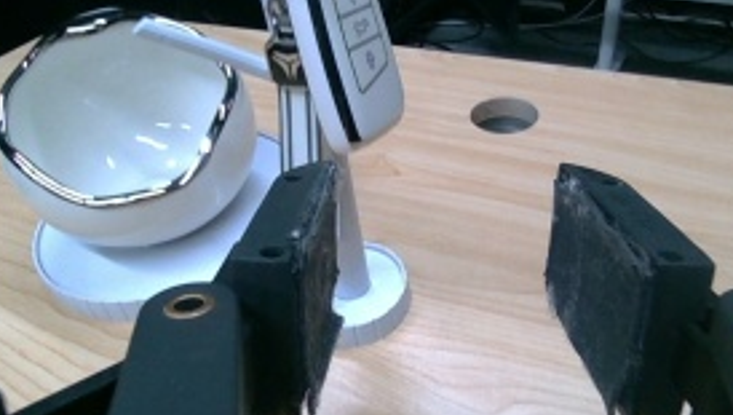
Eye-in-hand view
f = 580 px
Input: Find out if the white car key fob @ <349, 36> is farther than 30 centimetres from the camera
Return JSON.
Output: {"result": false}
Input: From the camera's point of view, is the spot at <135, 360> or the spot at <137, 263> farther away? Return JSON.
Output: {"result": "spot at <137, 263>"}
Input: Which is at less depth: the spot at <474, 298> or the spot at <60, 247>? Return JSON.
Output: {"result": "spot at <474, 298>"}
Input: What is the depth value of the spot at <1, 183> in centimetres? Return JSON.
Output: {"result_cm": 45}
